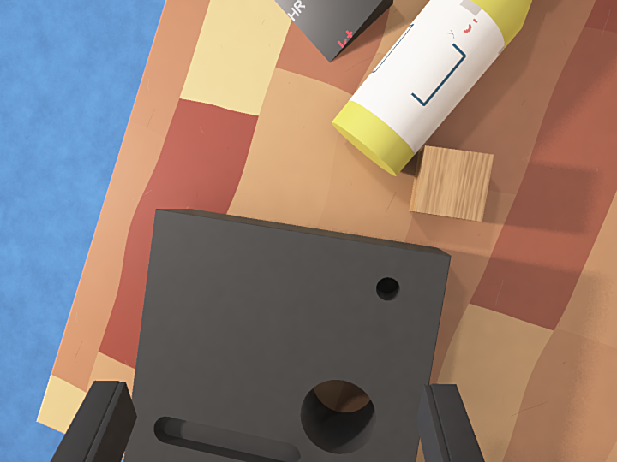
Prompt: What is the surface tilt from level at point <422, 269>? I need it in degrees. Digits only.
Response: 0

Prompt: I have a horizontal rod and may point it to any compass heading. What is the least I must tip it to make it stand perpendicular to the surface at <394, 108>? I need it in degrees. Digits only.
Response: 88

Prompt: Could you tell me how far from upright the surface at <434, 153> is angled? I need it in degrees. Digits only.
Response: 90

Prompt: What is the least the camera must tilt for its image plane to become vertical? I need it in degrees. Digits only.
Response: 82

